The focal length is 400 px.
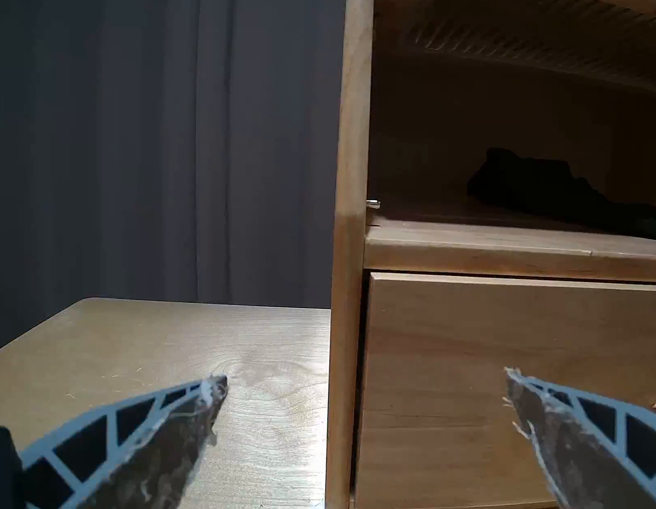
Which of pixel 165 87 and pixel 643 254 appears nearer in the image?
pixel 643 254

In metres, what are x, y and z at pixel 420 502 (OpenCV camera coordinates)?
(0.051, 0.141, 0.207)

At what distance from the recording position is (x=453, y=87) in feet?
1.60

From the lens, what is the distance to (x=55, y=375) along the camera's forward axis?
0.37m

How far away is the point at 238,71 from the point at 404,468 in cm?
96.1

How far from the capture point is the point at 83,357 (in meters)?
0.41

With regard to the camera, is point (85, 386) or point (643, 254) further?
point (85, 386)

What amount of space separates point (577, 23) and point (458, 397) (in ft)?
0.93

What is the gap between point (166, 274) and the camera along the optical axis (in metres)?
1.03

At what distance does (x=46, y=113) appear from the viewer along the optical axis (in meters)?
0.95

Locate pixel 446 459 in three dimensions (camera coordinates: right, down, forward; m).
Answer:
(0.062, 0.110, 0.198)

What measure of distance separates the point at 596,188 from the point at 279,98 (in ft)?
2.36

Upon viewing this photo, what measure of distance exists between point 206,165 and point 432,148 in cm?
64.0

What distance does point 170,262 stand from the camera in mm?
1022

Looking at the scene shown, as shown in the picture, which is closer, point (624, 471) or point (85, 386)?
point (624, 471)

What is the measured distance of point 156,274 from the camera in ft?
3.37

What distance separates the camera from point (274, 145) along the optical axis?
973 mm
